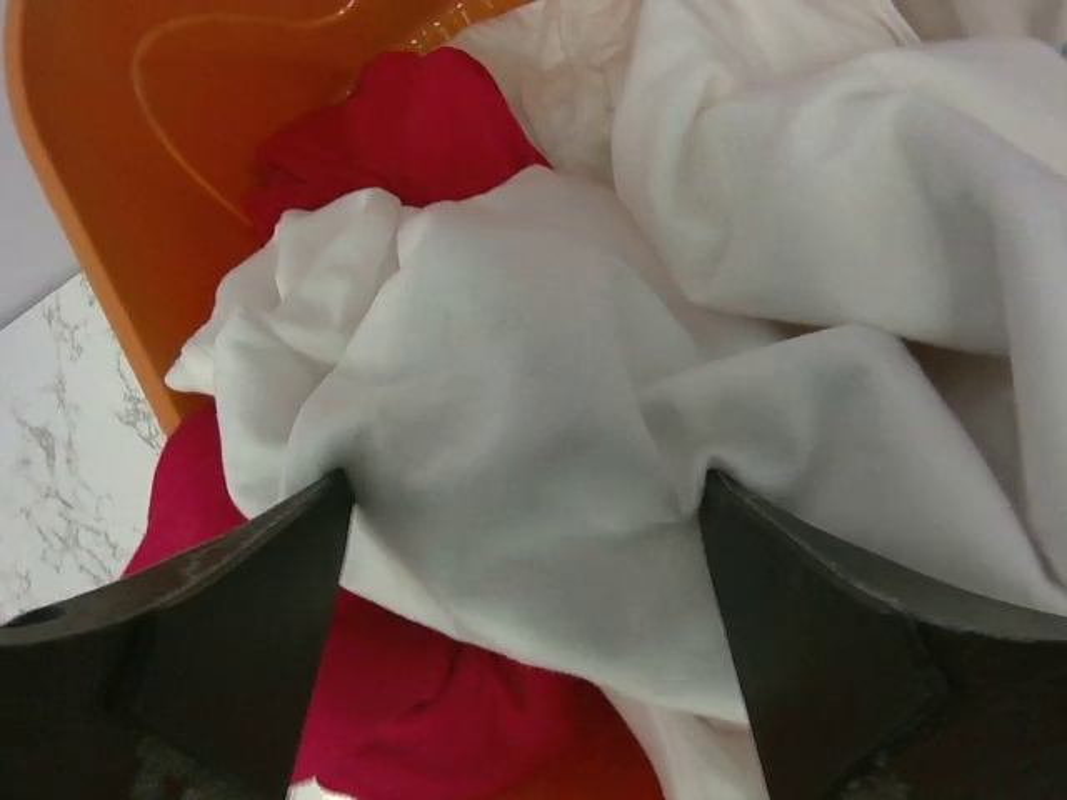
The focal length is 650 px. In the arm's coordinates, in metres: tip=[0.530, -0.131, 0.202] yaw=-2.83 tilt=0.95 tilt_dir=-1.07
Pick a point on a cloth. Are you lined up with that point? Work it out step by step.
Cloth: at (417, 712)
Where the gripper would land, going straight down: (521, 492)
Offset right in the image: about -0.033 m
Offset up in the image: about -0.059 m
Image right, in the arm's axes = (cos(yaw), sin(yaw)) = (cos(-2.83), sin(-2.83)) = (-0.952, -0.307)
Image up, in the arm's axes = (-sin(yaw), cos(yaw)) = (0.307, -0.952)
Move = offset right * image right + offset up * image up = -0.033 * (-0.952, -0.307) + (-0.059) * (0.307, -0.952) = (0.013, 0.066) m
New position = tip + move = (0.530, -0.131) + (0.013, 0.066) = (0.543, -0.065) m
Length of the move = sqrt(0.013^2 + 0.066^2) = 0.067 m
Lined up (within 0.02 m)? 0.067 >= 0.02, so no
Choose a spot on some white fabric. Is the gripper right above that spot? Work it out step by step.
White fabric: at (520, 392)
Where the gripper would land, going straight down: (521, 492)
Offset right in the image: about 0.002 m
Offset up in the image: about 0.022 m
Image right, in the arm's axes = (cos(yaw), sin(yaw)) = (cos(-2.83), sin(-2.83)) = (-0.952, -0.307)
Image up, in the arm's axes = (-sin(yaw), cos(yaw)) = (0.307, -0.952)
Move = offset right * image right + offset up * image up = 0.002 * (-0.952, -0.307) + 0.022 * (0.307, -0.952) = (0.005, -0.022) m
New position = tip + move = (0.530, -0.131) + (0.005, -0.022) = (0.535, -0.153) m
Length of the move = sqrt(0.005^2 + (-0.022)^2) = 0.023 m
Lined up (within 0.02 m)? 0.023 >= 0.02, so no
